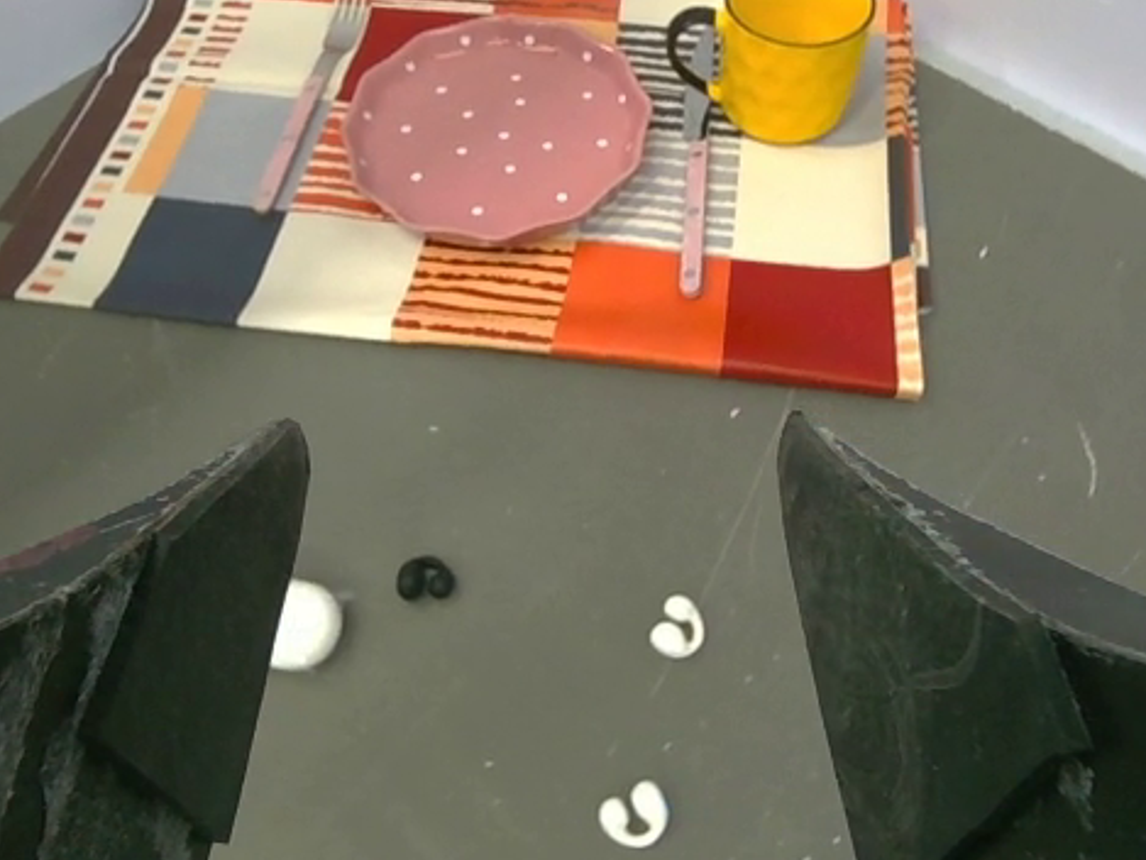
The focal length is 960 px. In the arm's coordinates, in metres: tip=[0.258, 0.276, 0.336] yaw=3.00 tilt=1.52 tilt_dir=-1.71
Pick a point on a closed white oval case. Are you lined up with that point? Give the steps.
Closed white oval case: pixel (304, 624)
Going straight down, the gripper lands at: (579, 811)
Offset right in the image ≈ -0.125 m
Offset up in the image ≈ 0.075 m
Image right, in the arm's axes = (cos(yaw), sin(yaw)) = (cos(3.00), sin(3.00)) = (-0.990, 0.141)
Image up, in the arm's axes = (-sin(yaw), cos(yaw)) = (-0.141, -0.990)
Move = offset right × image right + offset up × image up = -0.125 × (-0.990, 0.141) + 0.075 × (-0.141, -0.990) = (0.113, -0.092) m
Target = tip + move = (0.258, 0.276) + (0.113, -0.092) = (0.371, 0.184) m
Distance to move = √(0.113² + (-0.092)²) = 0.146 m
Lined up (within 0.02 m)? 0.146 ≥ 0.02, so no
